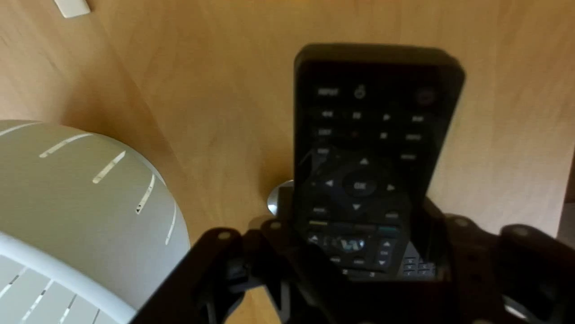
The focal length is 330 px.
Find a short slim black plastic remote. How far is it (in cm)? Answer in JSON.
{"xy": [378, 90], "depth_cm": 10.8}
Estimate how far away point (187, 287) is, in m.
0.09
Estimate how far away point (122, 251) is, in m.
0.17
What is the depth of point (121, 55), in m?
0.24
